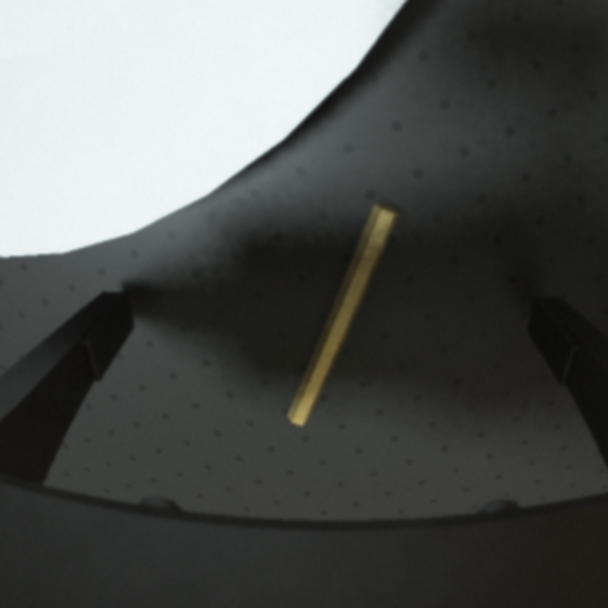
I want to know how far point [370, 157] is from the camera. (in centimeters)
Around 10 centimeters.
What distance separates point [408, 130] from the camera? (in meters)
Around 0.10 meters.
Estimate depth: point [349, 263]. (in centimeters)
Around 12 centimeters.
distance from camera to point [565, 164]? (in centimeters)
Around 10 centimeters.
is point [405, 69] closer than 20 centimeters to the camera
Yes.
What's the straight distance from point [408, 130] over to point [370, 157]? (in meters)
Around 0.01 meters.
